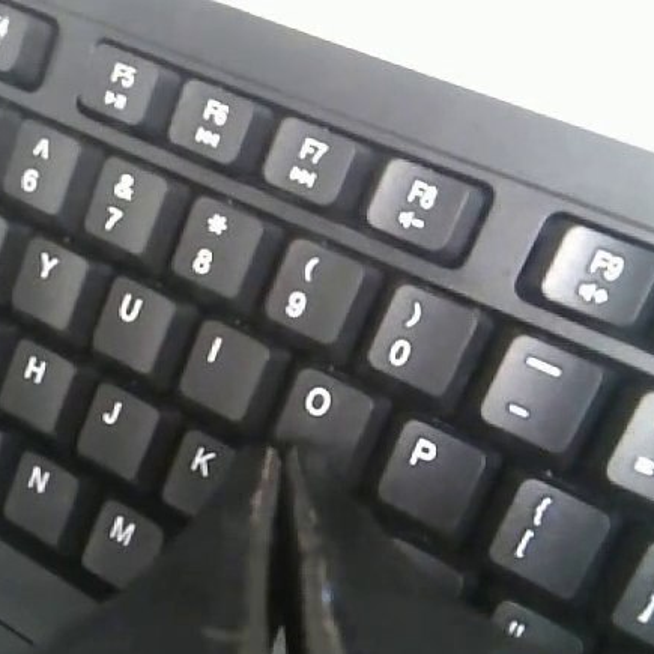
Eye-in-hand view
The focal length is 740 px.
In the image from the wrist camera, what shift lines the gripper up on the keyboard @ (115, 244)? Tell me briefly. Just 3.0 cm to the left and 4.1 cm up.
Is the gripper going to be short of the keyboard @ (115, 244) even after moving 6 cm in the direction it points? no
